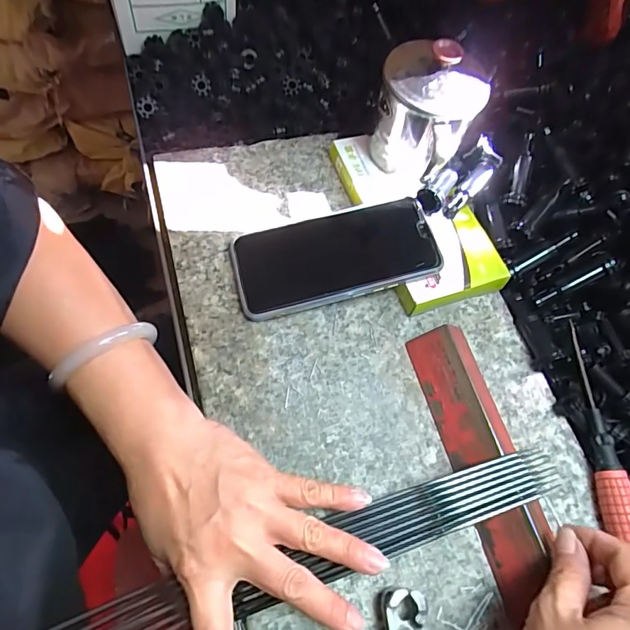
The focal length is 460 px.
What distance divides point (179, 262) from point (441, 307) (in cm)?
21.6

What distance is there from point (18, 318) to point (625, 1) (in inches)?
25.34

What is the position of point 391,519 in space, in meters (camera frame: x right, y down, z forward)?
(0.048, 0.128, 0.291)

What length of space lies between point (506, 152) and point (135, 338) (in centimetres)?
36.1

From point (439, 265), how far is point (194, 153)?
0.792ft

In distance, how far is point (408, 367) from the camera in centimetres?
35.0

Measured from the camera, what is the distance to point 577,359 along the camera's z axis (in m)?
0.358

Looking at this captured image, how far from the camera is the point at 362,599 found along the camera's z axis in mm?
281

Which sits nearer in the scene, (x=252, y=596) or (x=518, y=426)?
(x=252, y=596)

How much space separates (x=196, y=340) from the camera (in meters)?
0.337

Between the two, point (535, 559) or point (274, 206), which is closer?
point (535, 559)

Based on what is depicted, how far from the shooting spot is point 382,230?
14.31 inches

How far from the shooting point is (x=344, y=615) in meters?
0.260

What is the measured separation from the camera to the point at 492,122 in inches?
16.92

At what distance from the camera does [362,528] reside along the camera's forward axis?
0.940 ft

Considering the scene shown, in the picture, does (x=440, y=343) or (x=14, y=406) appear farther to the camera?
(x=14, y=406)

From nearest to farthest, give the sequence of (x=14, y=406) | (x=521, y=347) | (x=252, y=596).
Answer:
(x=252, y=596) → (x=521, y=347) → (x=14, y=406)

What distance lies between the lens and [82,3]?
864 millimetres

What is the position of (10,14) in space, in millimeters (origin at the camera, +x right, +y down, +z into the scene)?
(-558, -552, 828)

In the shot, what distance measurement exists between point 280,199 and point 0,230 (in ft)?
0.705

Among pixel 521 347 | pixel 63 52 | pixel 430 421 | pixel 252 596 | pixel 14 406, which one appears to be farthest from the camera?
pixel 63 52

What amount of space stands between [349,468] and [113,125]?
1145 mm

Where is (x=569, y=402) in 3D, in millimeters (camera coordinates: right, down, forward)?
(188, 65, 340)
